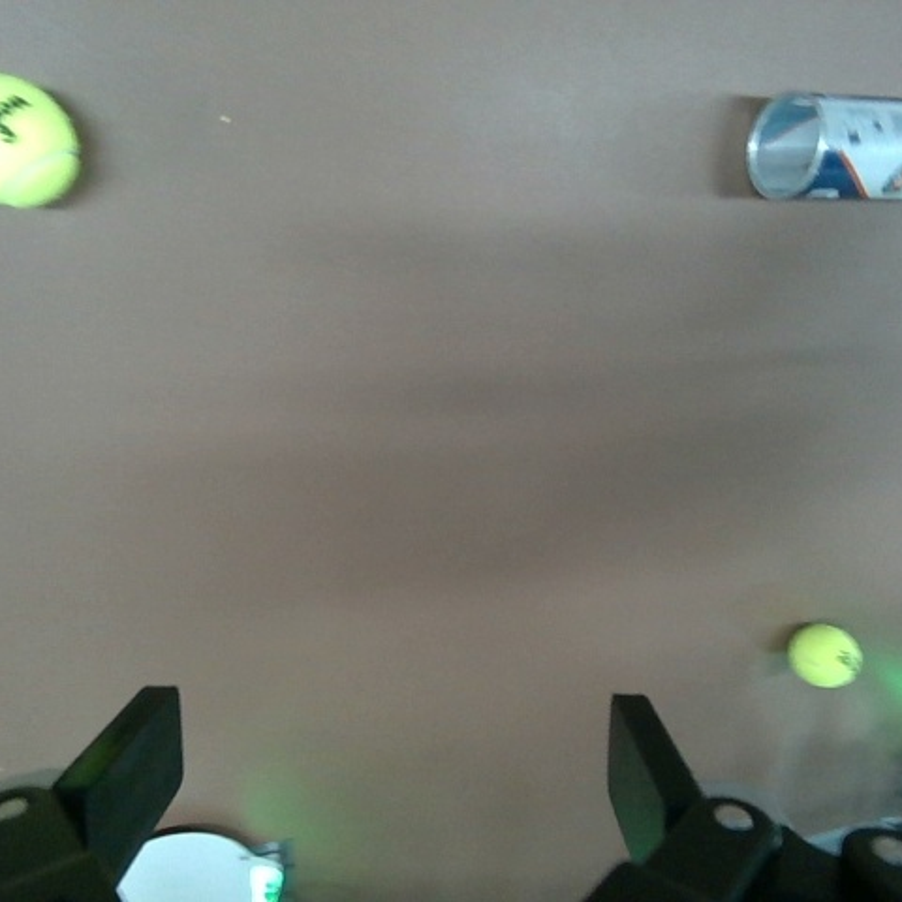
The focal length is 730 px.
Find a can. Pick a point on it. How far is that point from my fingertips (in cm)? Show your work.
Where the fingertips would meet: at (396, 734), depth ~ 16.4 cm
Can: at (818, 145), depth ~ 51.7 cm
Forward = object depth - fingertip depth = 51.7 - 16.4 = 35.3 cm
Right of the fingertips ~ 28.0 cm
Down from the fingertips ~ -28.7 cm
Distance = sqrt(forward**2 + right**2 + down**2) = sqrt(35.3**2 + 28.0**2 + (-28.7)**2) = 53.4 cm
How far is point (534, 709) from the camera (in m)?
0.738
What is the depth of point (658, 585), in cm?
72.8
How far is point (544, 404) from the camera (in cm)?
61.1
